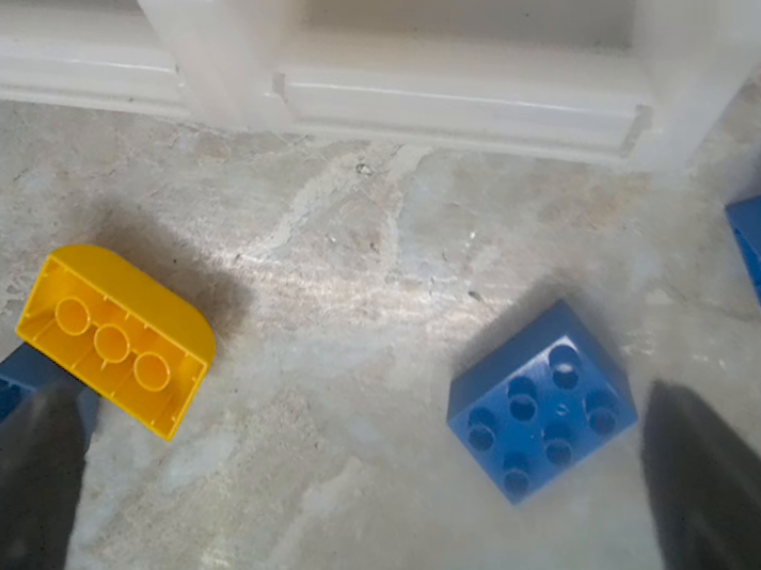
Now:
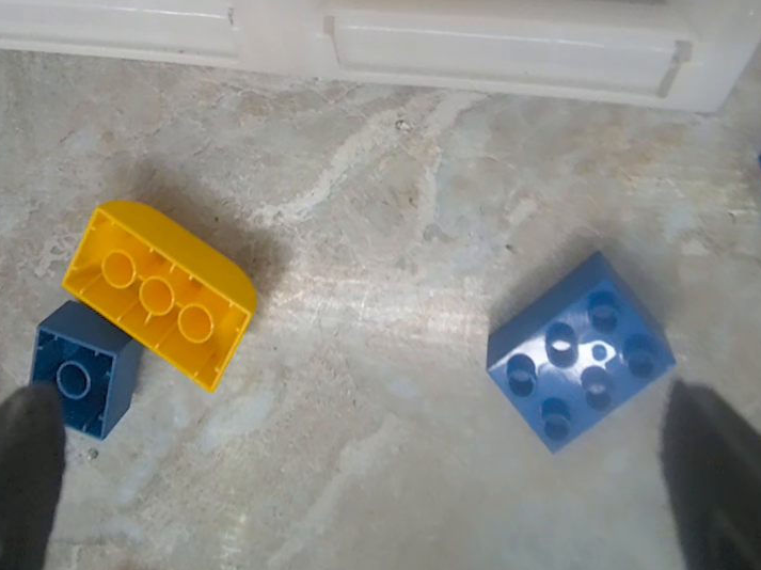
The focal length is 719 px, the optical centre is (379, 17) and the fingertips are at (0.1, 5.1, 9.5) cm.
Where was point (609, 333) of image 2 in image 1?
[569, 389]
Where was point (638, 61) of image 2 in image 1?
[599, 123]
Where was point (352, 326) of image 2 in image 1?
[313, 369]
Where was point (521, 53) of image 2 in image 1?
[479, 113]
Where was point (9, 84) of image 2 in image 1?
out of view
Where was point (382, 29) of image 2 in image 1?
[335, 86]
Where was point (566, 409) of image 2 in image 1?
[525, 463]
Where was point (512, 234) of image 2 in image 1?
[475, 280]
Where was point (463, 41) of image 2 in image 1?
[419, 100]
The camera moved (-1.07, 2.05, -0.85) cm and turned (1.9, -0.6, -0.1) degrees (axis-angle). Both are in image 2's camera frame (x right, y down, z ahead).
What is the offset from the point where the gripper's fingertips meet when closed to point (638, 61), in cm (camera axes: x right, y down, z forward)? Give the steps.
Same point in image 1: (599, 123)
Lens distortion: small
Without the rotation = (599, 123) rotated by (-1.9, 0.6, 0.1) degrees = (608, 148)
Parallax in y = 148 - 61 = 87 px
Pixels from centre = 148 - 17 = 131 px
Depth = (focal length * move down - pixels from centre * move ahead) / parallax = (719 * 2.05 - 131 * (-0.85)) / 87 = (1473.95 - (-111.35)) / 87 = 1585.3 / 87 = 18.2 cm
Right of the camera = (x - centre x) * depth / focal length = (638 - 379) * 18.2 / 719 = 6.6 cm
Down from the camera = (y - centre y) * depth / focal length = (61 - 17) * 18.2 / 719 = 1.1 cm
From the fingertips = (right, down, depth) - fingertips = (6.6, 1.1, 18.2) - (0.1, 5.1, 9.5) = (6.5, -4.0, 8.7) cm
If I closed now, would that point be between the fingertips? no
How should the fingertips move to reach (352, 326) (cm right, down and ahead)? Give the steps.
Same point in image 1: (313, 369)
Lens distortion: small
Without the rotation = (313, 369) rotated by (-1.9, 0.6, 0.1) degrees = (319, 399)
Parallax in y = 399 - 326 = 73 px
Pixels from centre = 399 - 17 = 382 px
Depth = (focal length * move down - pixels from centre * move ahead) / parallax = (719 * 2.05 - 382 * (-0.85)) / 73 = (1473.95 - (-324.7)) / 73 = 1798.65 / 73 = 24.6 cm
Right of the camera ~ -0.9 cm
Down from the camera ~ 9.9 cm
From the fingertips = (right, down, depth) - fingertips = (-0.9, 9.9, 24.6) - (0.1, 5.1, 9.5) = (-1.0, 4.8, 15.1) cm
If I closed now, would that point be between the fingertips? no
